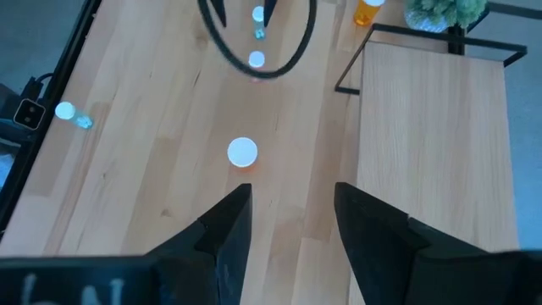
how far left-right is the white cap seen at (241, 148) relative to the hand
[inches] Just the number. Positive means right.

-2.1

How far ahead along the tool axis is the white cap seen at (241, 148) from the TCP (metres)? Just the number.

0.300

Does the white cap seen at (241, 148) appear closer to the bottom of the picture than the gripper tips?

no

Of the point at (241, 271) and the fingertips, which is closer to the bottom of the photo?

the point at (241, 271)

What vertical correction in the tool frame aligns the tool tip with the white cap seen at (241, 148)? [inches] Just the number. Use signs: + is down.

3.4

